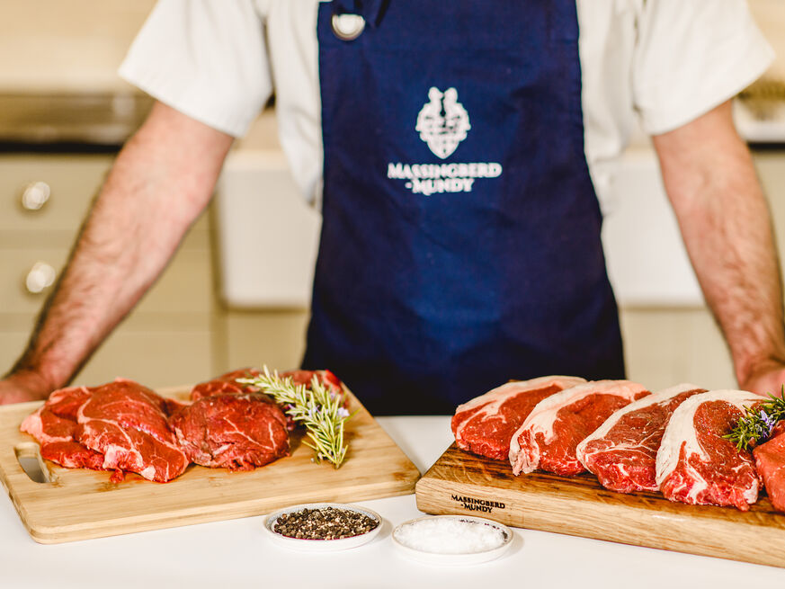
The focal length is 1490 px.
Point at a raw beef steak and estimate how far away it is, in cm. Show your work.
Position in the image: (239, 388)
Opposite edges: (191, 391), (336, 377)
Apparent size = √((336 − 191)² + (391 − 377)²) = 146 px
Actual size ≈ 15.2 cm
Distance from the camera = focal length × actual size / apparent size = 1490 × 15.2 / 146 = 155.1 cm
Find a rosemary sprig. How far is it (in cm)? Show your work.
Position in the image: (309, 412)
Opposite edges: (263, 367), (347, 447)
Apparent size = √((347 − 263)² + (447 − 367)²) = 116 px
Actual size ≈ 11.2 cm
Distance from the camera = focal length × actual size / apparent size = 1490 × 11.2 / 116 = 143.9 cm
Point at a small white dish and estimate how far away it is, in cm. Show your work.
Position in the image: (454, 555)
Opposite edges: (394, 543), (511, 541)
Apparent size = √((511 − 394)² + (543 − 541)²) = 117 px
Actual size ≈ 9.5 cm
Distance from the camera = focal length × actual size / apparent size = 1490 × 9.5 / 117 = 121.0 cm
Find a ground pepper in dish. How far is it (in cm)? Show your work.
Position in the image: (324, 523)
Opposite edges: (272, 526), (377, 522)
Apparent size = √((377 − 272)² + (526 − 522)²) = 105 px
Actual size ≈ 8.8 cm
Distance from the camera = focal length × actual size / apparent size = 1490 × 8.8 / 105 = 124.9 cm
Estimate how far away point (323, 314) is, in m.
1.894
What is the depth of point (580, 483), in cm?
129.7
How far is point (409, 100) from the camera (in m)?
1.775
